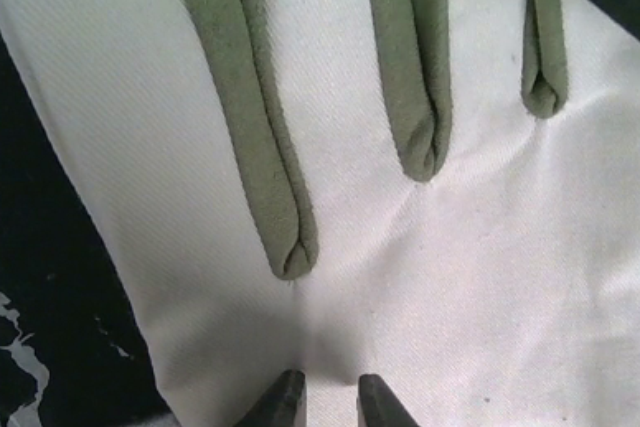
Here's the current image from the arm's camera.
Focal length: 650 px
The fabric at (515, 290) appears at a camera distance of 6.7 inches.
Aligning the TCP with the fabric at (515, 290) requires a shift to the right.
